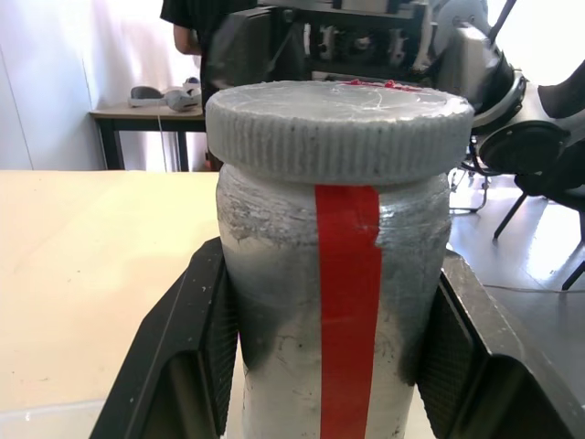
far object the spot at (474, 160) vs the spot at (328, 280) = the spot at (474, 160)
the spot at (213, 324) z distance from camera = 64 mm
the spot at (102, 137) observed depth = 1113 mm
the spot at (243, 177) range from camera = 63 mm
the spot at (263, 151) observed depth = 57 mm
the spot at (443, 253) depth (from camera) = 67 mm
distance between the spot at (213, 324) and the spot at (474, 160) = 330 mm
